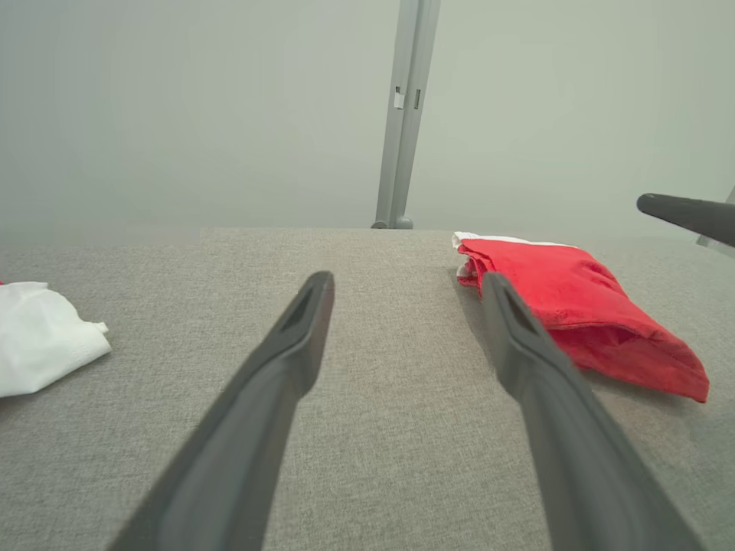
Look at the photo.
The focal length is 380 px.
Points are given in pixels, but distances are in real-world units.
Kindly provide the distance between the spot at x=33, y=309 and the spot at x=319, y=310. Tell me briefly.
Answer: Around 24.7cm.
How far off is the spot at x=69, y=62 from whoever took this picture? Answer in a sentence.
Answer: Its depth is about 55.7cm.
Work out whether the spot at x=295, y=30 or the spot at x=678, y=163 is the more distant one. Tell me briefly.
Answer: The spot at x=678, y=163.
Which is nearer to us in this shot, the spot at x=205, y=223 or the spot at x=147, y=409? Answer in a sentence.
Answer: I'd say the spot at x=147, y=409.
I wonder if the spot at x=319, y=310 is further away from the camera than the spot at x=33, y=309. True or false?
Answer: false
